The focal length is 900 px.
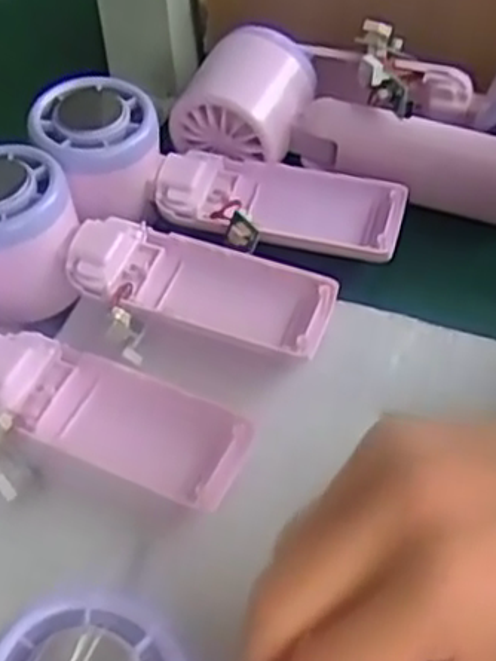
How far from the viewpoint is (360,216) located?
42.0 cm

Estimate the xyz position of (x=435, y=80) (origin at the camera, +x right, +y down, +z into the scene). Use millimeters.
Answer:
(84, -110, 425)

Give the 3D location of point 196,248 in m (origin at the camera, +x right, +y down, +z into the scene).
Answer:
(-0.022, -0.033, 0.384)

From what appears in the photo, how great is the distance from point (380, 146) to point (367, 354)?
10.0 cm

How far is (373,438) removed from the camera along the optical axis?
24.1 cm

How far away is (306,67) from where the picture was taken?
0.433 metres

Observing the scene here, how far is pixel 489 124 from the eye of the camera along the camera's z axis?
41.0 cm

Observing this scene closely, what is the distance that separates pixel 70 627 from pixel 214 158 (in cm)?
24.1

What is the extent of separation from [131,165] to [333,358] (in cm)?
12.2

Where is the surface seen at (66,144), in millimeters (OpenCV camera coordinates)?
(-77, -77, 391)

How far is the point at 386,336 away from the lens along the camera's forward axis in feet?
1.218

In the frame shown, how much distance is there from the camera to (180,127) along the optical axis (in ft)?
1.420

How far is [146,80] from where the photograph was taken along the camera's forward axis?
0.489m

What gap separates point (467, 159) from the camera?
402 millimetres

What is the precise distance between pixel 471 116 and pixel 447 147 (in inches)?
1.34

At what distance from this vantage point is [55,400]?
1.113 ft
